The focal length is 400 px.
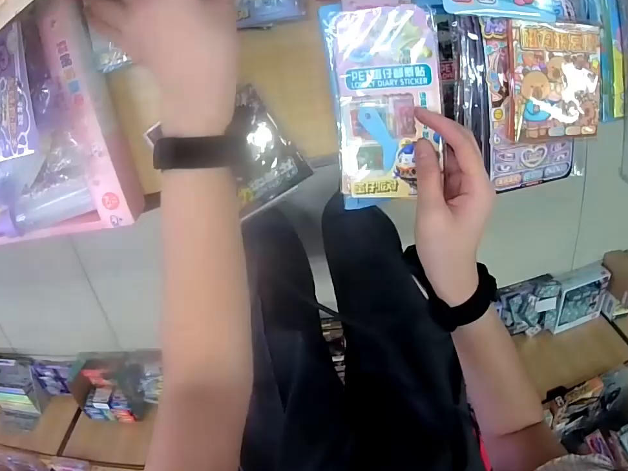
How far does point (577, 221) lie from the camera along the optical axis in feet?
4.42

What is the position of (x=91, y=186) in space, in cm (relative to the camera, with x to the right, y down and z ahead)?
(-18.7, -4.0, 29.8)

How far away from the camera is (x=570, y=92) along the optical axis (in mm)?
271

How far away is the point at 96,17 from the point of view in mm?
228

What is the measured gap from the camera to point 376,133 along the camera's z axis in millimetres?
299

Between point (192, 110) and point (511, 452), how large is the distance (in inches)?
15.40

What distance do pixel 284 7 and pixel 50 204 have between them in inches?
10.56

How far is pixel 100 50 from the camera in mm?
269

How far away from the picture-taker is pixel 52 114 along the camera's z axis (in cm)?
26.3

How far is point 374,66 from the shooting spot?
27.3cm

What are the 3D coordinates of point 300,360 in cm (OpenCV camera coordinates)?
(-1.6, 18.6, 57.3)

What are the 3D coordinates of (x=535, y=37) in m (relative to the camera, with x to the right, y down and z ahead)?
(0.181, -0.147, 0.249)

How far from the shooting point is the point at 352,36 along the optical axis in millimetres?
269

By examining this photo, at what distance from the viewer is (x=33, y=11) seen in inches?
8.42
